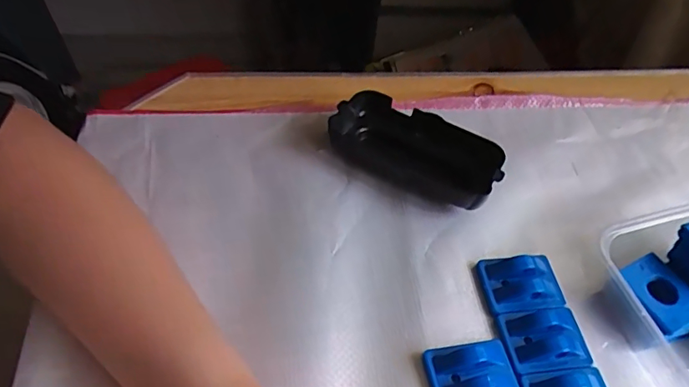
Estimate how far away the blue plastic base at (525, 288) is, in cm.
28.4
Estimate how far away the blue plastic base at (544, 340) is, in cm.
26.5
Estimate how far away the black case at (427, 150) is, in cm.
33.1
